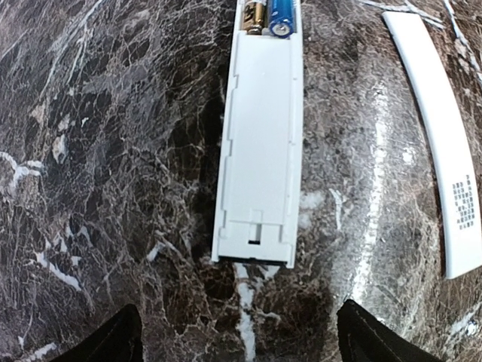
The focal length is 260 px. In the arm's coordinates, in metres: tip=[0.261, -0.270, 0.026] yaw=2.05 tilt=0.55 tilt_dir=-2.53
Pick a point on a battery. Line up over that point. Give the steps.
Battery: at (281, 16)
Spot straight below the gripper: (243, 307)
Offset right in the picture ≈ 0.019 m
Offset up in the picture ≈ 0.120 m
Picture right, in the arm's axes = (cos(yaw), sin(yaw)) = (cos(2.05), sin(2.05)) = (-0.461, 0.887)
Picture up, in the arm's axes = (-sin(yaw), cos(yaw)) = (-0.887, -0.461)
Move = offset right × picture right + offset up × picture up = 0.019 × (-0.461, 0.887) + 0.120 × (-0.887, -0.461) = (-0.115, -0.038) m
Target = tip + move = (0.261, -0.270) + (-0.115, -0.038) = (0.146, -0.308) m
Length of the move = √((-0.115)² + (-0.038)²) = 0.121 m
Lined up before the move (within 0.02 m)? 0.121 ≥ 0.02, so no
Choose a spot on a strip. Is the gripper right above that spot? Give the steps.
Strip: at (444, 143)
Spot straight below the gripper: (243, 307)
Offset right in the picture ≈ 0.104 m
Offset up in the picture ≈ 0.072 m
Picture right, in the arm's axes = (cos(yaw), sin(yaw)) = (cos(2.05), sin(2.05)) = (-0.461, 0.887)
Picture up, in the arm's axes = (-sin(yaw), cos(yaw)) = (-0.887, -0.461)
Move = offset right × picture right + offset up × picture up = 0.104 × (-0.461, 0.887) + 0.072 × (-0.887, -0.461) = (-0.112, 0.059) m
Target = tip + move = (0.261, -0.270) + (-0.112, 0.059) = (0.149, -0.211) m
Length of the move = √((-0.112)² + 0.059²) = 0.127 m
Lined up (within 0.02 m)? 0.127 ≥ 0.02, so no
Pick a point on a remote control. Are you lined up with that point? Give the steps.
Remote control: at (260, 150)
Spot straight below the gripper: (243, 307)
Offset right in the picture ≈ 0.009 m
Offset up in the picture ≈ 0.064 m
Picture right, in the arm's axes = (cos(yaw), sin(yaw)) = (cos(2.05), sin(2.05)) = (-0.461, 0.887)
Picture up, in the arm's axes = (-sin(yaw), cos(yaw)) = (-0.887, -0.461)
Move = offset right × picture right + offset up × picture up = 0.009 × (-0.461, 0.887) + 0.064 × (-0.887, -0.461) = (-0.061, -0.022) m
Target = tip + move = (0.261, -0.270) + (-0.061, -0.022) = (0.200, -0.292) m
Length of the move = √((-0.061)² + (-0.022)²) = 0.065 m
Lined up (within 0.02 m)? 0.065 ≥ 0.02, so no
